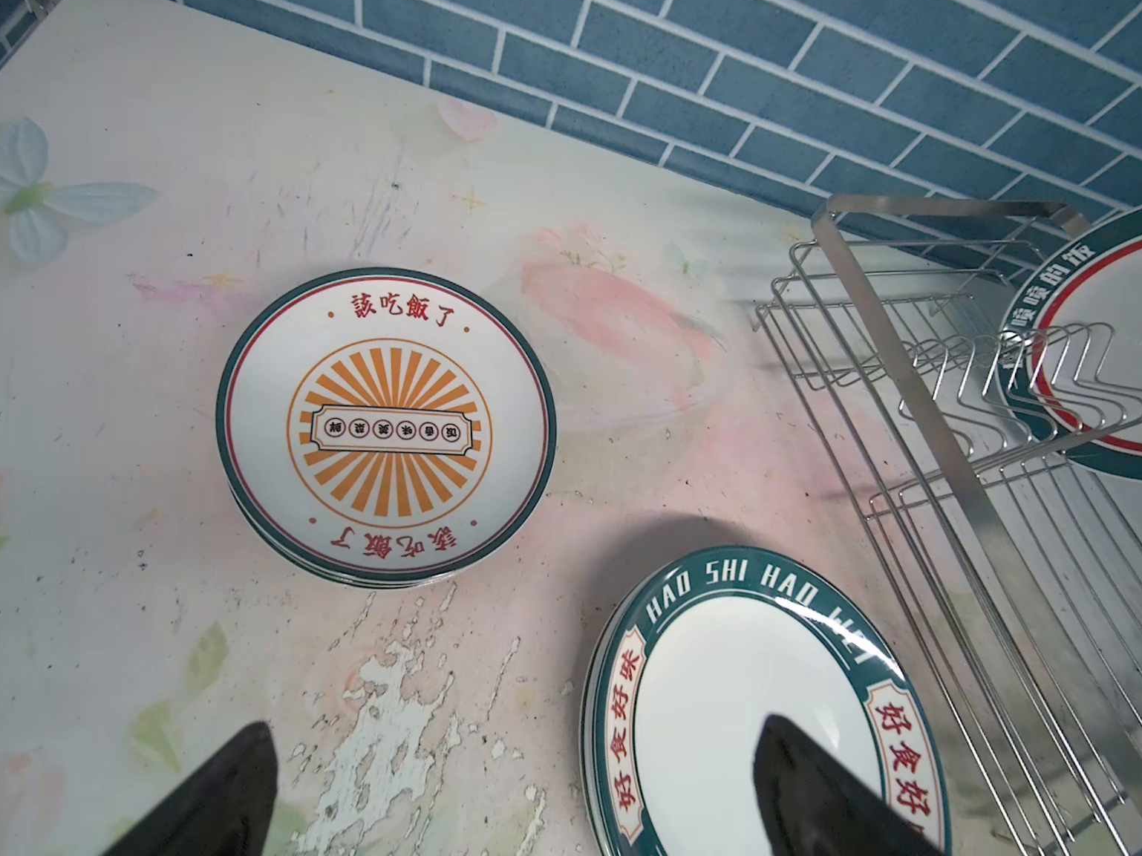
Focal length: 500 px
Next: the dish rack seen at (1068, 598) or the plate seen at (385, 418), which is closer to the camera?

The plate.

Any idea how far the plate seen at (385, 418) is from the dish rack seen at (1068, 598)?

55.6 centimetres.

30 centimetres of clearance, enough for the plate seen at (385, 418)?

Yes.

